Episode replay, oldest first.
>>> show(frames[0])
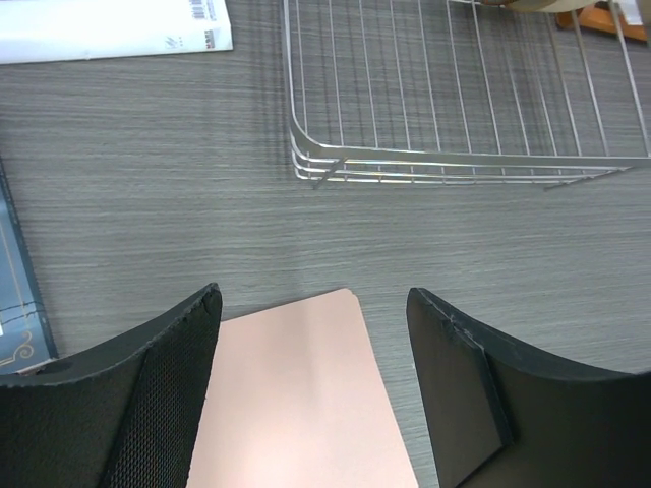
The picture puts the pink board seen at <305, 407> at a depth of 29 centimeters.
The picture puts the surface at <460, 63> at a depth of 41 centimeters.
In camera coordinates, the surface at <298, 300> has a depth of 32 centimeters.
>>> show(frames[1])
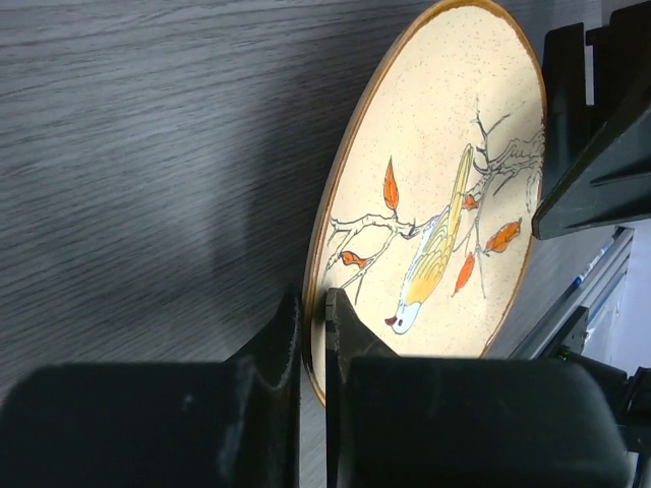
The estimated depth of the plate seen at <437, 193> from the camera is 20 centimeters.
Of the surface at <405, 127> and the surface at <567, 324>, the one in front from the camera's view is the surface at <405, 127>.
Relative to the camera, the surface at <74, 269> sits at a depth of 11 centimeters.
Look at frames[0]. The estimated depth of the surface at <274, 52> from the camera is 37 centimeters.
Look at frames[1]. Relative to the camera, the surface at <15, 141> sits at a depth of 9 centimeters.
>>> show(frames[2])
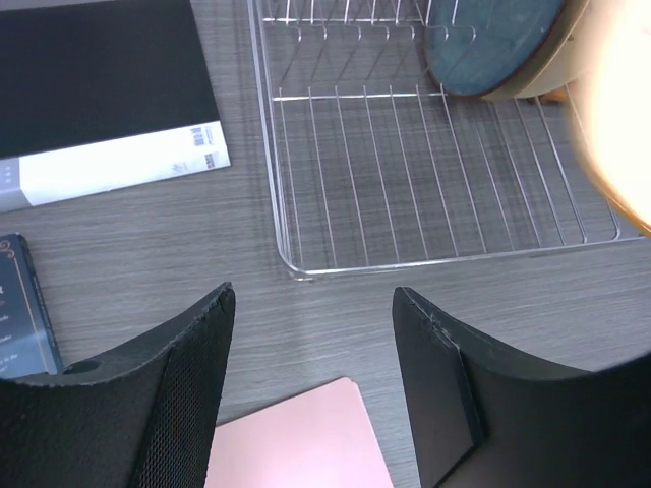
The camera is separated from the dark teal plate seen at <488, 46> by 39 centimeters.
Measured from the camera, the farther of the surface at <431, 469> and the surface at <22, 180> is the surface at <22, 180>.
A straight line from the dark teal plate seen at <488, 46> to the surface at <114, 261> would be 41 centimeters long.
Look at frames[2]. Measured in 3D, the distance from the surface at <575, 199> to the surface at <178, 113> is 44 centimeters.
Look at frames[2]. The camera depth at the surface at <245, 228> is 39 centimeters.
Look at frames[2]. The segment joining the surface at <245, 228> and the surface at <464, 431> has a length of 33 centimeters.
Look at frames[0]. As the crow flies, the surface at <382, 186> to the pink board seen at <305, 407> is 19 centimeters.
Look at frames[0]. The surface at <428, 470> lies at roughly 31 centimeters from the camera.
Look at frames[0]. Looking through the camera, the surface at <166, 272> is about 30 centimeters away.
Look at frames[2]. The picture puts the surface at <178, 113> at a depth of 41 centimeters.
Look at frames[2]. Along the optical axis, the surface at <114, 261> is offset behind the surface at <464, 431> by 28 centimeters.
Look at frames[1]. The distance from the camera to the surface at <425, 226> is 20 centimeters.
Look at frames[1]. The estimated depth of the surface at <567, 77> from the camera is 24 centimeters.
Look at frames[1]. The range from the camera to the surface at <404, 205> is 18 centimeters.
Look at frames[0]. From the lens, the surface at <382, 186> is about 36 centimeters away.
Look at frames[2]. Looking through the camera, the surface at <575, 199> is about 45 centimeters away.
